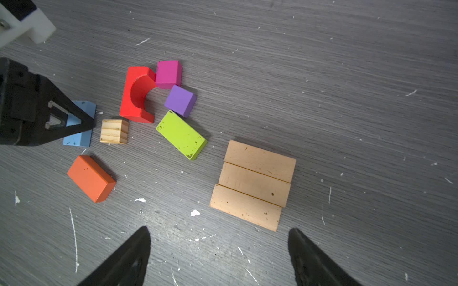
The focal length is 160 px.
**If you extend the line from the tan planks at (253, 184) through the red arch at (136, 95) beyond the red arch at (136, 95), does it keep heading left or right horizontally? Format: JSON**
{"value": "left"}

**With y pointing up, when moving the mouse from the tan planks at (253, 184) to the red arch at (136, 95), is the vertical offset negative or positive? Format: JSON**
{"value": "positive"}

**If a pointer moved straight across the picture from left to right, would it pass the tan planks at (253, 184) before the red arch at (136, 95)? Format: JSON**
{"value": "no"}

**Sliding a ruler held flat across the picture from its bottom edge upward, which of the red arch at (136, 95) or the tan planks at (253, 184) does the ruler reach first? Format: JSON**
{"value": "the tan planks"}

